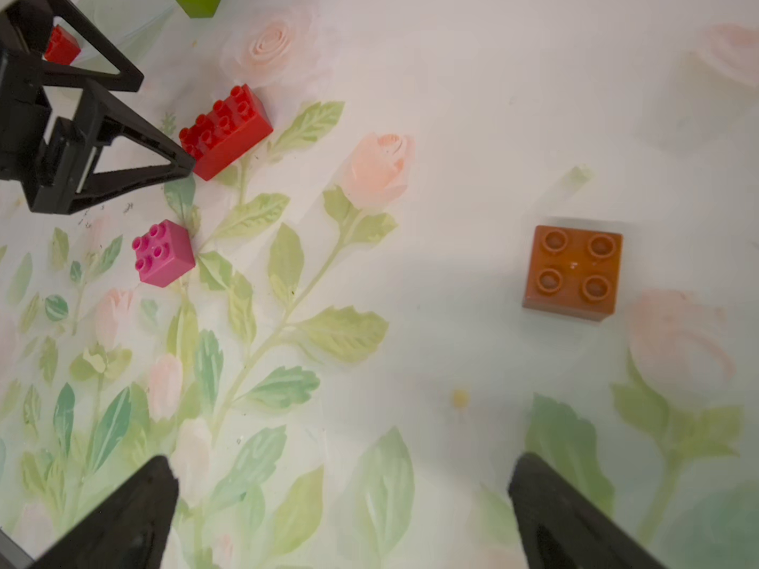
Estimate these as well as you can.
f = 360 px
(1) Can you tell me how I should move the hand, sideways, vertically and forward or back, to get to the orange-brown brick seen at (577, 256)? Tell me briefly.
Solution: Looks like 0.096 metres right, 0.024 metres up and 0.072 metres forward.
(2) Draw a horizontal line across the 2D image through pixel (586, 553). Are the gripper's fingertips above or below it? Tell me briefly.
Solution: In the 2D image, the gripper's fingertips are above pixel (586, 553).
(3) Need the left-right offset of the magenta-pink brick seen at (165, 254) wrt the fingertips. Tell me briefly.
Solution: That's 0.121 metres left.
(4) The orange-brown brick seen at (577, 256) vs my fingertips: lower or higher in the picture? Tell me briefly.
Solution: The orange-brown brick seen at (577, 256) is higher in the picture.
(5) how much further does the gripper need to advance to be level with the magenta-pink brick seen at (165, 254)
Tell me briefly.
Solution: Approx. 0.155 metres.
